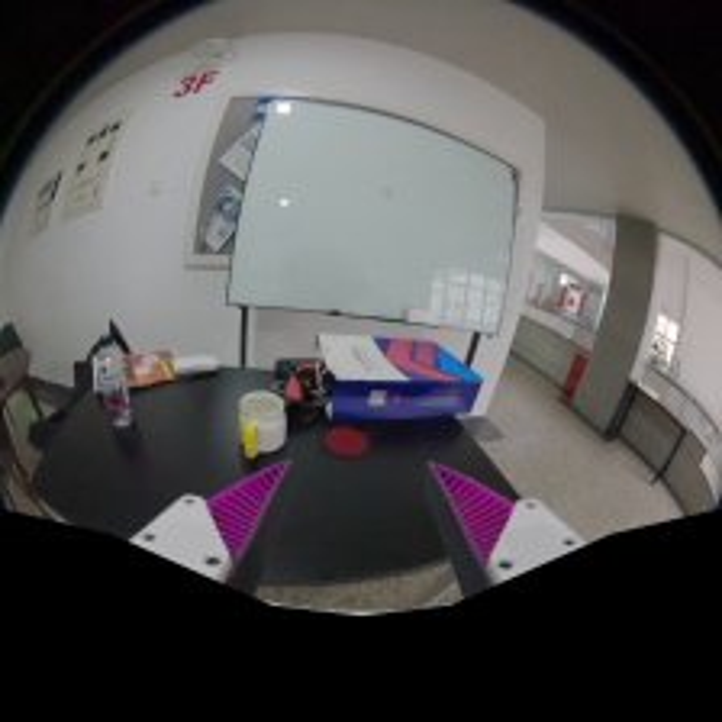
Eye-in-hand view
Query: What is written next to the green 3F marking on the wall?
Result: The 3F marking on the wall is red, not green.
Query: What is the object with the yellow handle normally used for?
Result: It is a mug, normally used for drinking beverages.
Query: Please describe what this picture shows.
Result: A gripper with two magenta-ridged fingers faces a black table holding several items, with a large board on a stand behind it and a hallway to the right.
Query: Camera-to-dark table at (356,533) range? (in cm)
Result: 36 centimeters.
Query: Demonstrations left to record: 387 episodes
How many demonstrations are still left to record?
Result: 387 episodes
